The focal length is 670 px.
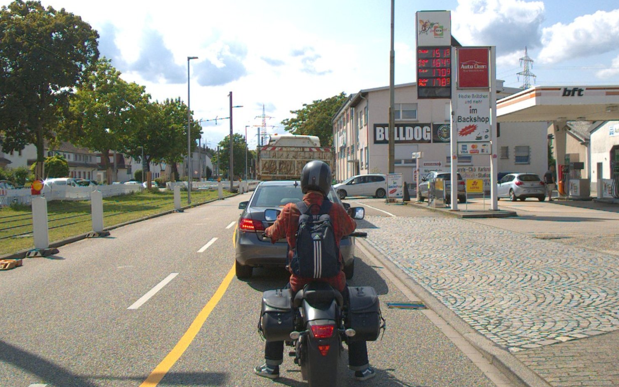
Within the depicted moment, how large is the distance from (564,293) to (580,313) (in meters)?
1.17

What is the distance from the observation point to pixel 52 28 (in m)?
38.6

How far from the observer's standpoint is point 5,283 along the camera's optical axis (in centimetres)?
1052

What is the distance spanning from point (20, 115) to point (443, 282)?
35311 millimetres

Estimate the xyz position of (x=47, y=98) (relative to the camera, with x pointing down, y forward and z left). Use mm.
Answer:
(-5981, 43860, 17209)

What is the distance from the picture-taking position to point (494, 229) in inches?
699

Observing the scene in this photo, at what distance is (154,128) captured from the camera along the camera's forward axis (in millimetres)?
71468

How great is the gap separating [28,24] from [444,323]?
119ft

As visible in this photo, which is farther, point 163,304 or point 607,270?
point 607,270

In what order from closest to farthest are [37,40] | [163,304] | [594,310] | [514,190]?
[594,310]
[163,304]
[514,190]
[37,40]

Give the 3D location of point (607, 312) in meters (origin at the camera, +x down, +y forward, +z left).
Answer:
(1.24, 7.33, -3.25)

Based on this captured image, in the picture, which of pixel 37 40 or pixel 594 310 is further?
pixel 37 40

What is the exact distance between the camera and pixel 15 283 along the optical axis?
10.5m

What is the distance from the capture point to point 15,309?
8.21 meters

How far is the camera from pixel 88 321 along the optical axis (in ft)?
24.1

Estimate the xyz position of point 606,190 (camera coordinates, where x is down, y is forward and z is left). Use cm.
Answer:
(-13, 3175, -1410)

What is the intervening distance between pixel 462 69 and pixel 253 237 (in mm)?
18075

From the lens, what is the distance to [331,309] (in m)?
4.42

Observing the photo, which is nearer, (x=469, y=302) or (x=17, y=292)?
(x=469, y=302)

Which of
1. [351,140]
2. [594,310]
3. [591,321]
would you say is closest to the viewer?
[591,321]

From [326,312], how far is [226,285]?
5.36m

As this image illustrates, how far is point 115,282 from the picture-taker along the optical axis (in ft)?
33.2

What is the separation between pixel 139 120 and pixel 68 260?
47.8m
